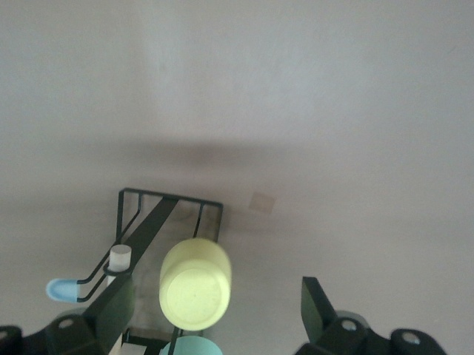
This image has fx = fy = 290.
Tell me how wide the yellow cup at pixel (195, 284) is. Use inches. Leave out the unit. 2.3
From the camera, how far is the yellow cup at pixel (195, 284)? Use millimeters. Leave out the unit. 225
